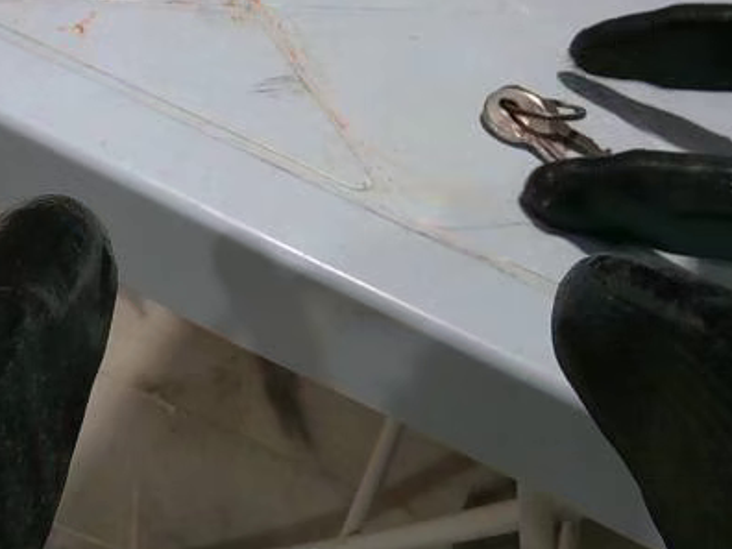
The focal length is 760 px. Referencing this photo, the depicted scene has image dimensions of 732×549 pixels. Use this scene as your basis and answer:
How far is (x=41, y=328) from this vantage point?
70 millimetres

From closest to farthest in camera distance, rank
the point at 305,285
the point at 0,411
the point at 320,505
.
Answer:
the point at 0,411 → the point at 305,285 → the point at 320,505

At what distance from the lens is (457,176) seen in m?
0.222

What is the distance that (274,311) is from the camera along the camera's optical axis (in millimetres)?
190

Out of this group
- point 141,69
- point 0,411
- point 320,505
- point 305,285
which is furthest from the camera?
point 320,505

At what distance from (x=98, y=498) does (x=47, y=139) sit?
73.6cm

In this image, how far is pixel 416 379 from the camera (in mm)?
186

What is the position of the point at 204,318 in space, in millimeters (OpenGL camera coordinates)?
(-44, -12, -200)

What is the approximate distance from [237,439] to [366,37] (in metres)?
0.725

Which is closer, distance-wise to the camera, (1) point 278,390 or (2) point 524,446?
(2) point 524,446

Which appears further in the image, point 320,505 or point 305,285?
point 320,505

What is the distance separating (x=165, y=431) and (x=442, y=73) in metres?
0.733

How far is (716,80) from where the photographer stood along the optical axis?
25.3 centimetres

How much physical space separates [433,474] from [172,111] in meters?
0.812

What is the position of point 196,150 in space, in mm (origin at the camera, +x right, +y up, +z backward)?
(-46, 34, -200)

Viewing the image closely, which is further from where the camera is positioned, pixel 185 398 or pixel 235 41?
pixel 185 398

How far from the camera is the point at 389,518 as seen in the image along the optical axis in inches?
35.72

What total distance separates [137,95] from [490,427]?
131 millimetres

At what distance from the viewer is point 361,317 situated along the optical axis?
0.602 feet

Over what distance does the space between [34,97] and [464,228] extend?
12.3 cm

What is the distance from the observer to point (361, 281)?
0.185 meters

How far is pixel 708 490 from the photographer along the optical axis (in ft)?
0.246

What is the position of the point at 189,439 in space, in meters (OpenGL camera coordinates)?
(-0.211, -0.195, -0.893)
